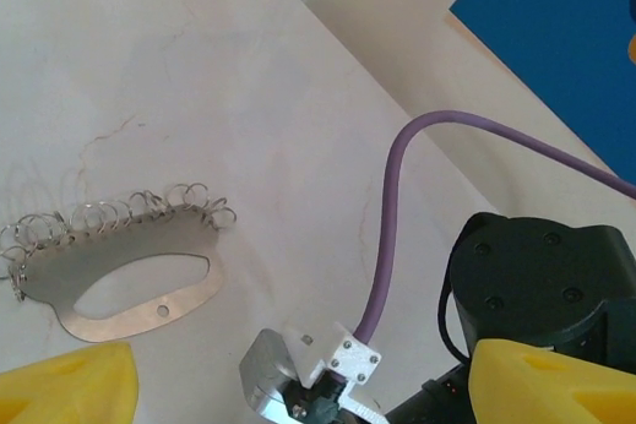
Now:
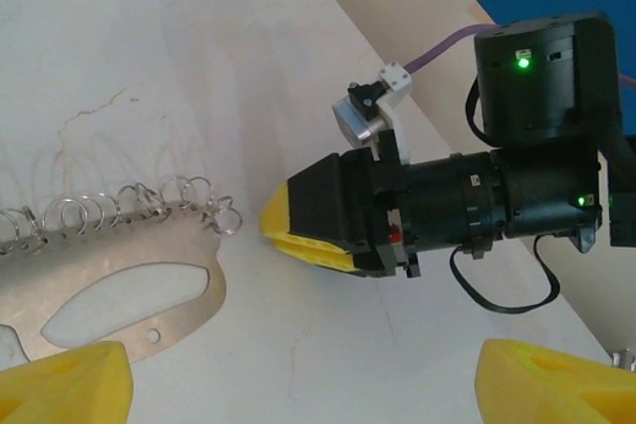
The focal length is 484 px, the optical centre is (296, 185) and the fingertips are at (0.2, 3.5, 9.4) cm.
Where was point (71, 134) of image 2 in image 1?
[90, 155]
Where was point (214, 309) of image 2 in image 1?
[214, 290]
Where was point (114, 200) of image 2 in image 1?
[126, 204]
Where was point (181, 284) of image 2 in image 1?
[186, 271]
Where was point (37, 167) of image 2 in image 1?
[64, 182]
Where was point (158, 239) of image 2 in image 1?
[165, 235]
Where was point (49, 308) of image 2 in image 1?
[79, 289]
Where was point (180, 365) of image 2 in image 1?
[187, 334]
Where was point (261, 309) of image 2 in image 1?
[256, 290]
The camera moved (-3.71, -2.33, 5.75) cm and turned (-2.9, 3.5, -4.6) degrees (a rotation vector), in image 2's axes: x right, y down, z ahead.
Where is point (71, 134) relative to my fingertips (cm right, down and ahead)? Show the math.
Same point in image 1: (90, 155)
Lens distortion: small
Corrected for the turn = (90, 155) rotated by (2.9, -3.5, 4.6) degrees = (57, 111)
Shift in y = 111 - 134 = -23 px
Pixels from centre = 111 - 185 = -74 px
Depth = (focal length · move down - pixels from centre · move ahead) / shift = (484 · (-2.33) - (-74) · 5.75) / (-23) = (-1127.72 - (-425.5)) / (-23) = -702.22 / (-23) = 30.5 cm
Right of the camera = (x - centre x) · depth / focal length = (71 - 296) · 30.5 / 484 = -14.2 cm
Down from the camera = (y - centre y) · depth / focal length = (134 - 185) · 30.5 / 484 = -3.2 cm
Offset = (right, down, depth) - fingertips = (-14.2, -3.2, 30.5) - (0.2, 3.5, 9.4) = (-14.4, -6.7, 21.1) cm
Between the fingers? no
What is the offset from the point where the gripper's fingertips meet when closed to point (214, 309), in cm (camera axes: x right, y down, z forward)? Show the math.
Same point in image 1: (214, 290)
Lens distortion: small
Corrected for the turn = (214, 290) rotated by (2.9, -3.5, 4.6) degrees = (177, 258)
Shift in y = 258 - 309 = -51 px
Pixels from centre = 258 - 185 = 73 px
Depth = (focal length · move down - pixels from centre · move ahead) / shift = (484 · (-2.33) - 73 · 5.75) / (-51) = (-1127.72 - 419.75) / (-51) = -1547.47 / (-51) = 30.3 cm
Right of the camera = (x - centre x) · depth / focal length = (214 - 296) · 30.3 / 484 = -5.1 cm
Down from the camera = (y - centre y) · depth / focal length = (309 - 185) · 30.3 / 484 = 7.8 cm
Offset = (right, down, depth) - fingertips = (-5.1, 7.8, 30.3) - (0.2, 3.5, 9.4) = (-5.3, 4.3, 20.9) cm
Between the fingers? no
